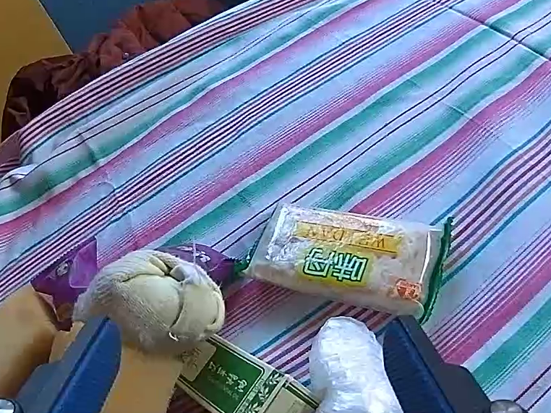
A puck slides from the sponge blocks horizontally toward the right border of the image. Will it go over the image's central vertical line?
Yes.
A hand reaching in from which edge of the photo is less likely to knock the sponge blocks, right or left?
Right.
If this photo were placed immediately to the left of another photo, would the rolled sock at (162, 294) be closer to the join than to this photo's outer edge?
No.
